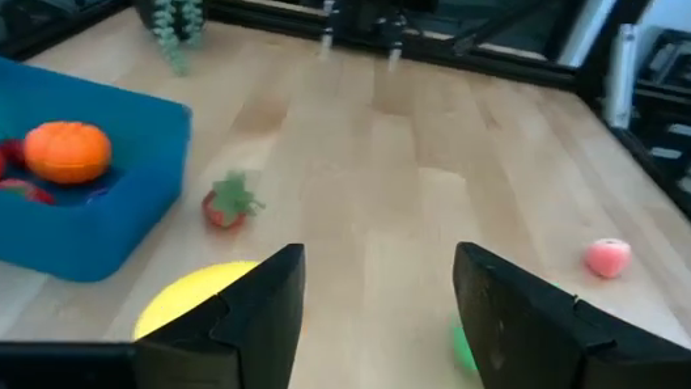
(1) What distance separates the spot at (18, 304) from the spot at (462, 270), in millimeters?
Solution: Just about 249 millimeters.
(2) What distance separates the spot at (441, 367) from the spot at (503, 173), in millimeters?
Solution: Just about 254 millimeters.
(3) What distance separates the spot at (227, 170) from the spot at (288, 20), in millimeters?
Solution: Just about 396 millimeters.
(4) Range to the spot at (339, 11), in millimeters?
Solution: Its depth is about 651 millimeters.
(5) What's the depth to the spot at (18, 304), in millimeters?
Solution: Estimated at 226 millimeters.
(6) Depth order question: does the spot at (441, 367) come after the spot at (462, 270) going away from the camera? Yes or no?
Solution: Yes
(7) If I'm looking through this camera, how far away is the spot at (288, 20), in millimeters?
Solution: About 658 millimeters.
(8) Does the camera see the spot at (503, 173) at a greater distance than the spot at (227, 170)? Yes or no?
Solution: Yes
